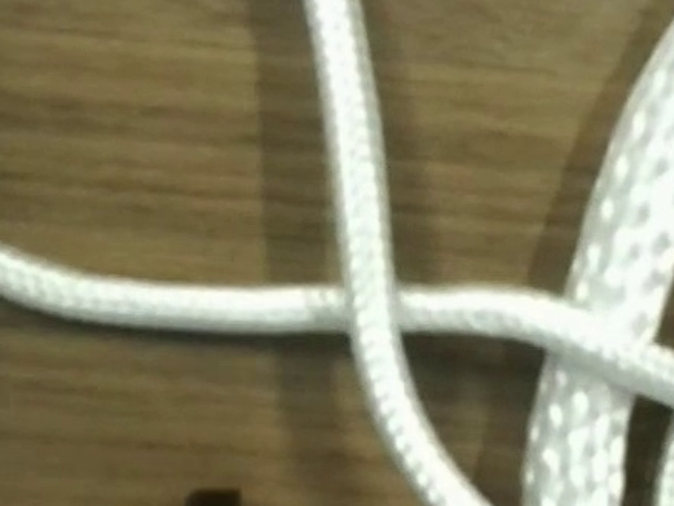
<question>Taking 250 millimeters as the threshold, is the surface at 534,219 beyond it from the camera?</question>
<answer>no</answer>
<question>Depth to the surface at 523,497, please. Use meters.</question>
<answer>That's 0.158 meters.</answer>
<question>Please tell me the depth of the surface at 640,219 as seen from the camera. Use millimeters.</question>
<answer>Estimated at 145 millimeters.</answer>
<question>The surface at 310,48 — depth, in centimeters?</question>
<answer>About 15.6 centimeters.</answer>
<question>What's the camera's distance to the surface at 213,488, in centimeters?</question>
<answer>Approximately 16.2 centimeters.</answer>
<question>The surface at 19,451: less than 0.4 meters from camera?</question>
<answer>yes</answer>
